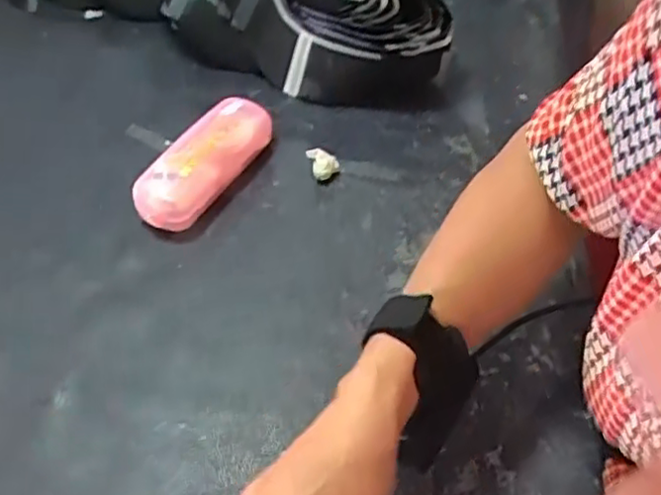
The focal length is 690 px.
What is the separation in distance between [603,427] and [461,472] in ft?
0.347

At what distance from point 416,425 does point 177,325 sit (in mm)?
199

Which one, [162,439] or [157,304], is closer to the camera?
[162,439]

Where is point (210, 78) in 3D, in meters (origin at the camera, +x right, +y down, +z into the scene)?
(-0.107, -0.150, 0.613)

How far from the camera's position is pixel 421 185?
1.818ft

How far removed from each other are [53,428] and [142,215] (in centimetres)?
16.2

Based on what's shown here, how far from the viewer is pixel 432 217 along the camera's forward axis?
53.4 cm

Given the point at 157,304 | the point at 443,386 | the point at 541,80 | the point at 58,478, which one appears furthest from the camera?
the point at 541,80

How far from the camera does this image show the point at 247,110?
1.830 ft

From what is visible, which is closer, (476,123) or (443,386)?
(443,386)

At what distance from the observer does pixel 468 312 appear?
1.178 feet

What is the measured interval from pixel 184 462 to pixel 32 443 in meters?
0.095

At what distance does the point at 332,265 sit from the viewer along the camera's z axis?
1.666 ft

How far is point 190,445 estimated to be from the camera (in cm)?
42.9

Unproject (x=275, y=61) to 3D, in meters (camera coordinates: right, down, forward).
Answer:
(-0.056, -0.189, 0.704)

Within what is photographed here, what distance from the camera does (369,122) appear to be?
580 mm

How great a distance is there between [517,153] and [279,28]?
0.373m

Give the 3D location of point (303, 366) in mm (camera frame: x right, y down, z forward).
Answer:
(-18, 79, 457)

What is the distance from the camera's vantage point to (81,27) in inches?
25.03

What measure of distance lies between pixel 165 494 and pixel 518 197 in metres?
0.268

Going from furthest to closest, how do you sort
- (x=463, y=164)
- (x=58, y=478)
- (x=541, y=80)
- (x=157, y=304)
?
(x=541, y=80) > (x=463, y=164) > (x=157, y=304) > (x=58, y=478)

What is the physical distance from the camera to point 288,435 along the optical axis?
0.428 meters
